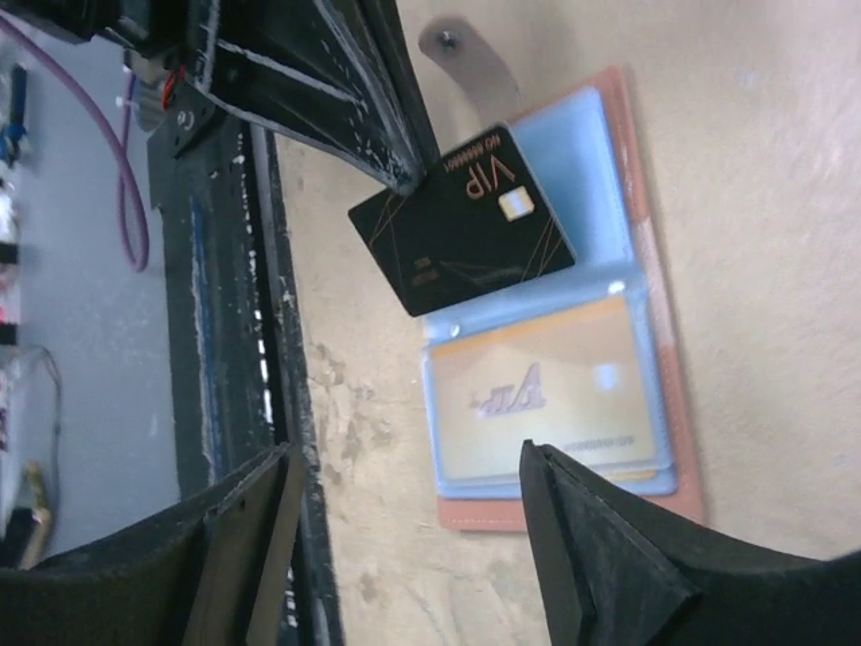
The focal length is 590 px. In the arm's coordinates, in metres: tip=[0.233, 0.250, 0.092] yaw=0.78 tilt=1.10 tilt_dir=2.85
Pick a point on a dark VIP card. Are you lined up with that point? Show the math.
Dark VIP card: at (462, 238)
Going straight down, the gripper lands at: (574, 458)
Gap right in the image ~ -0.024 m
Gap up in the image ~ 0.079 m
Image right, in the arm's axes = (cos(yaw), sin(yaw)) = (cos(0.78), sin(0.78)) = (0.711, 0.703)
Image up, in the arm's axes = (-sin(yaw), cos(yaw)) = (-0.703, 0.711)
Move = gap right * image right + gap up * image up = -0.024 * (0.711, 0.703) + 0.079 * (-0.703, 0.711) = (-0.073, 0.039) m
New position = tip + move = (0.233, 0.250) + (-0.073, 0.039) = (0.160, 0.289) m
Length of the move = sqrt((-0.073)**2 + 0.039**2) = 0.083 m
Lined up (within 0.02 m)? 0.083 >= 0.02, so no
